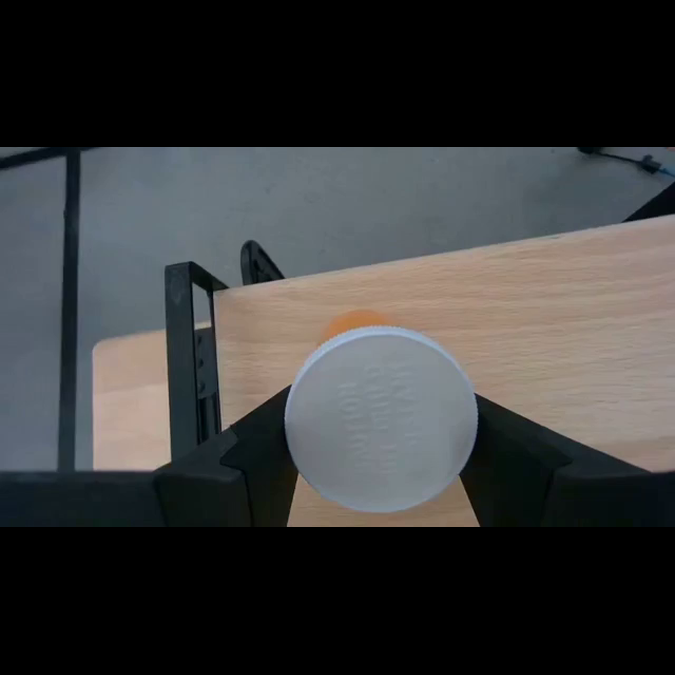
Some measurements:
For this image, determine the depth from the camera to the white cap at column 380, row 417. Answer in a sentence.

The white cap at column 380, row 417 lies at roughly 79 millimetres from the camera.

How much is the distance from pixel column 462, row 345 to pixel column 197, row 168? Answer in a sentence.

A straight line from pixel column 462, row 345 to pixel column 197, row 168 would be 1528 millimetres long.

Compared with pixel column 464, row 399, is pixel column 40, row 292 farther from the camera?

Yes

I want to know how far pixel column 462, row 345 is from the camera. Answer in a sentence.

The estimated depth of pixel column 462, row 345 from the camera is 136 millimetres.

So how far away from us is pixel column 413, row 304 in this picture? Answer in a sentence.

In this image, the depth of pixel column 413, row 304 is roughly 141 millimetres.

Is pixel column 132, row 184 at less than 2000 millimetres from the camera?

Yes

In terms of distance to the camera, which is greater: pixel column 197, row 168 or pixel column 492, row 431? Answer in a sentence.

Between pixel column 492, row 431 and pixel column 197, row 168, the one that lies farther from the camera is pixel column 197, row 168.

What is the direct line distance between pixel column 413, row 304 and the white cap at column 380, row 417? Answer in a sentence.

Pixel column 413, row 304 and the white cap at column 380, row 417 sit about 74 millimetres from each other.

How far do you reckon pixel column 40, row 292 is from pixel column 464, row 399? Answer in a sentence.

distance from pixel column 40, row 292 to pixel column 464, row 399 is roughly 1822 millimetres

